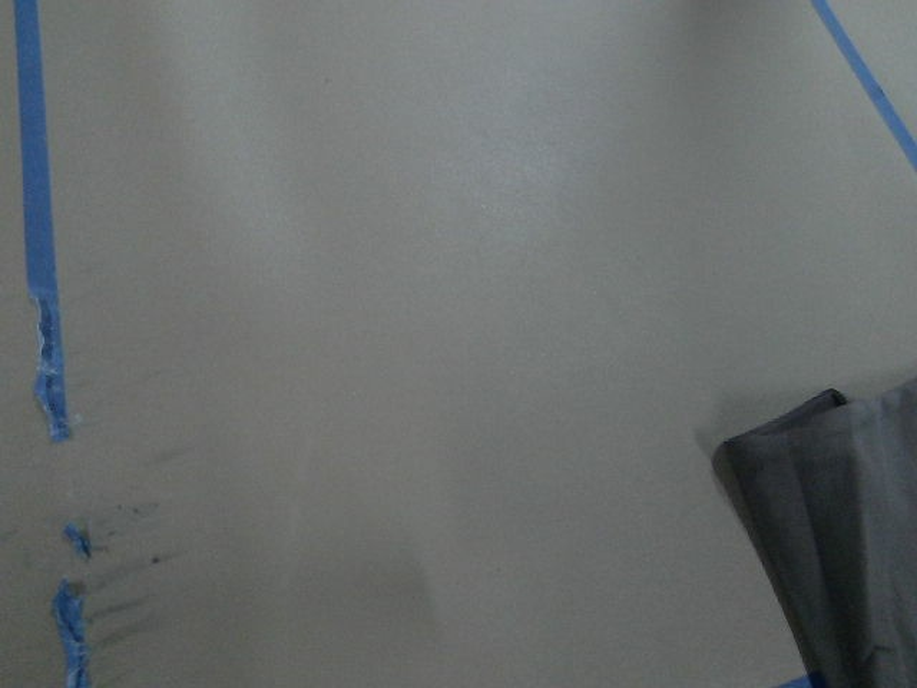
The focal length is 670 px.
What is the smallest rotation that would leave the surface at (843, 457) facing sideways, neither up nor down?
~88°
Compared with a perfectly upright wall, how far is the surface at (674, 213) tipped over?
~90°
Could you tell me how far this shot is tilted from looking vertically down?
~24°
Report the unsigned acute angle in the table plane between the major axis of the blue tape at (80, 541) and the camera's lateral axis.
~49°
